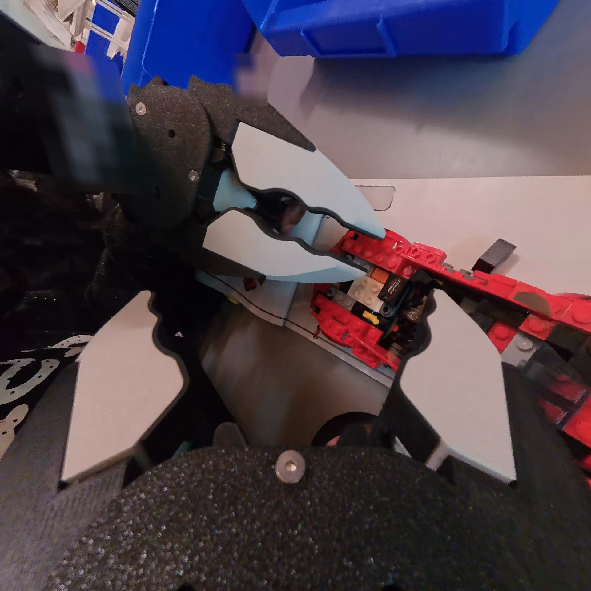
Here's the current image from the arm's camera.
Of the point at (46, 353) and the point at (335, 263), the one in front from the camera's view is the point at (335, 263).
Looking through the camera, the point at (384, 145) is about 177mm away.
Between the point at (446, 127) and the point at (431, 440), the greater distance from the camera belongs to the point at (446, 127).
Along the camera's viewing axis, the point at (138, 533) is 41mm out.
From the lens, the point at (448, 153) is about 147mm away.
